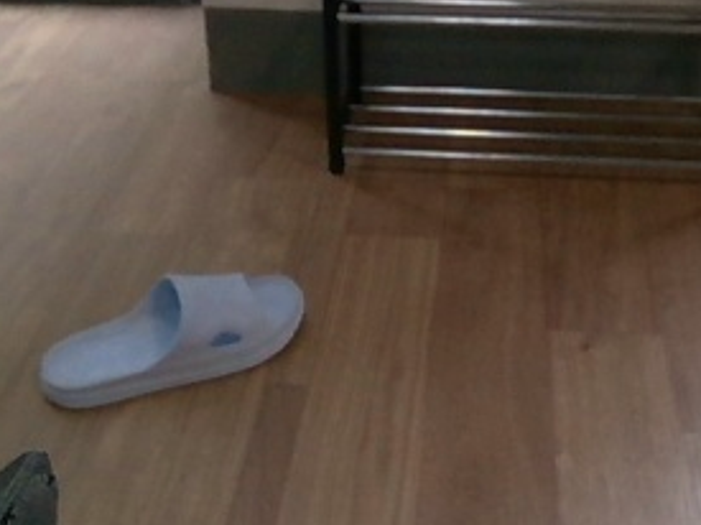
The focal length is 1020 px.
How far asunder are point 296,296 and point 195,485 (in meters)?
0.226

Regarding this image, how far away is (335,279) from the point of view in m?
1.022

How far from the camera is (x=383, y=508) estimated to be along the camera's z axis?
768 mm

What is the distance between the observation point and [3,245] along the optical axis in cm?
108.9

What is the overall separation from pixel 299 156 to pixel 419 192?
0.164m

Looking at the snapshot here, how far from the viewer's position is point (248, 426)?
845mm

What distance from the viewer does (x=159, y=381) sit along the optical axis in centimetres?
88.1

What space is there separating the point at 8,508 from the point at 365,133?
1207 millimetres

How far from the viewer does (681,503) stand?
0.758 meters

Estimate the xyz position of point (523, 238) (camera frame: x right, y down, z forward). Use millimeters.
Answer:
(185, -26, 1077)

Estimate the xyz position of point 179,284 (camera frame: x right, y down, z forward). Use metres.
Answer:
(-0.150, 0.019, 0.907)

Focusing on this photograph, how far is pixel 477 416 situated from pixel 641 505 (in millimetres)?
154

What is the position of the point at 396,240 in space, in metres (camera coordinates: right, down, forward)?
(0.049, -0.023, 1.079)

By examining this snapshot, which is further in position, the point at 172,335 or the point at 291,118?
the point at 291,118

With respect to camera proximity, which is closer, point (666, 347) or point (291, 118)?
point (666, 347)

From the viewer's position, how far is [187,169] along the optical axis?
1216mm

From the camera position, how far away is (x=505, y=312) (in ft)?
3.170

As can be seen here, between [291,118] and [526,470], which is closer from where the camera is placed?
[526,470]

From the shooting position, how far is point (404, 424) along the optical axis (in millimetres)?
841

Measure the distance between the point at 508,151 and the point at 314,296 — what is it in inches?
14.81

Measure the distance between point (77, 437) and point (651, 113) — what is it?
859 millimetres
